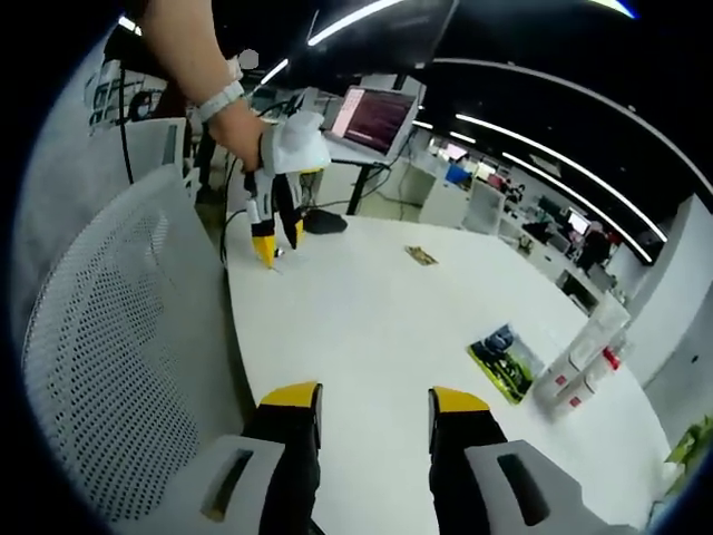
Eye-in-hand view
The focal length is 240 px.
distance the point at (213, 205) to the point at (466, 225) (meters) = 2.31
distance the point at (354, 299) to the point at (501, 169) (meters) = 6.07
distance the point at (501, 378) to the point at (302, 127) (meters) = 0.40
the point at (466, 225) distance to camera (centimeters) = 205
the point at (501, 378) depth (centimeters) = 27
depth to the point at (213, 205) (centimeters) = 165
